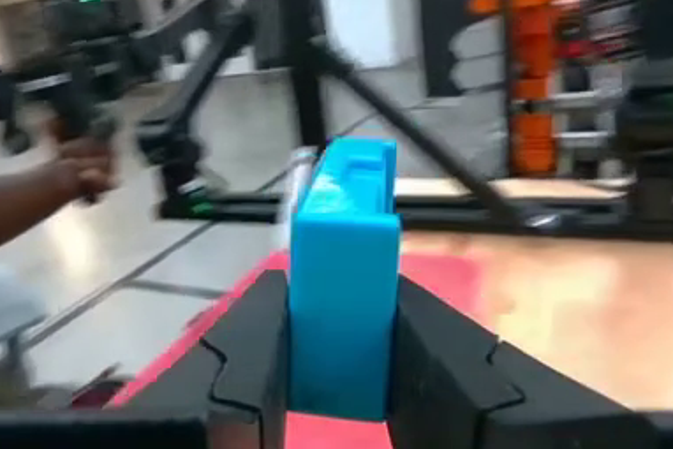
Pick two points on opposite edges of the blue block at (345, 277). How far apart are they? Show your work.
Real span ≈ 1.6 cm
Endpoints: (288, 274), (397, 281)
Span in the image = √((397 − 288)² + (281 − 274)²) = 109 px
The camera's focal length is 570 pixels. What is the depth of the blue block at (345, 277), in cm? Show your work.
Depth = focal length × real span ÷ span in the image = 570 × 1.6 ÷ 109 = 8.4 cm
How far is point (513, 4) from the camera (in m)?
2.306
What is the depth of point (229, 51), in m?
0.847
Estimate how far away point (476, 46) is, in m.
2.486
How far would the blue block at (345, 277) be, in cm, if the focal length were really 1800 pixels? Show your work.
Depth = focal length × real span ÷ span in the image = 1800 × 1.6 ÷ 109 = 26.4 cm
